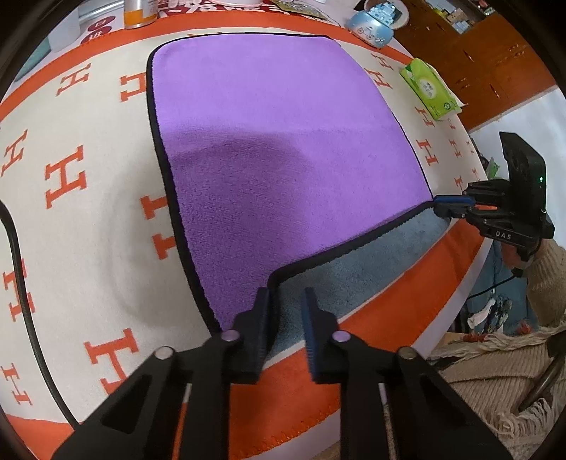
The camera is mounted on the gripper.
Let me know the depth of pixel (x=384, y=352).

6.8 cm.

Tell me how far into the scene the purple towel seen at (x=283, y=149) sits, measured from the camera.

16.5 cm.

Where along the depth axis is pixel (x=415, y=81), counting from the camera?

29.8 cm.

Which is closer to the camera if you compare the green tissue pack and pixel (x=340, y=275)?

Pixel (x=340, y=275).

